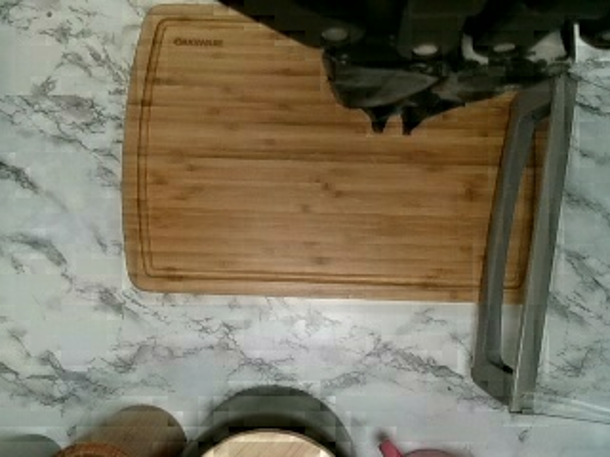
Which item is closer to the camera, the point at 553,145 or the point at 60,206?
the point at 553,145

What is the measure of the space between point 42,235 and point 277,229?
0.794ft

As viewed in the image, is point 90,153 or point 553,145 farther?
point 90,153

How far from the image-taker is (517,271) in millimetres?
572

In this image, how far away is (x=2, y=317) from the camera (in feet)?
1.94

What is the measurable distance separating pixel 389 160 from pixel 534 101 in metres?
0.14

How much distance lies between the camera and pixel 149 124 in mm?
584

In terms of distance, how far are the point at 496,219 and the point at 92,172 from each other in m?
0.41

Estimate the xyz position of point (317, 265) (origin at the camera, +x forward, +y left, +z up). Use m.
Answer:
(0.574, -0.012, -0.036)

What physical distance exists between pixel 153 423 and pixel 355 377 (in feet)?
0.66

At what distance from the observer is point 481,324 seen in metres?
0.56

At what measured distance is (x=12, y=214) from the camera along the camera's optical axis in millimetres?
600

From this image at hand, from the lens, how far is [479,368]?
22.31 inches

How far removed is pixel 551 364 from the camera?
585 millimetres

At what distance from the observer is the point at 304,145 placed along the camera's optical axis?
58.4cm

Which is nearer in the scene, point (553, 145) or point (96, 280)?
point (553, 145)

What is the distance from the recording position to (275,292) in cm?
57.8

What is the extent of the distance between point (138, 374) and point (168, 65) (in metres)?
0.31

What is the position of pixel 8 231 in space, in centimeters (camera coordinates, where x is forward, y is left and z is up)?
(59.8, 30.4, -0.3)

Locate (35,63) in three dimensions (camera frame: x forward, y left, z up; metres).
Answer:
(0.615, 0.285, 0.174)

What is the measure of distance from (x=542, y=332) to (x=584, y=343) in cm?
9.9
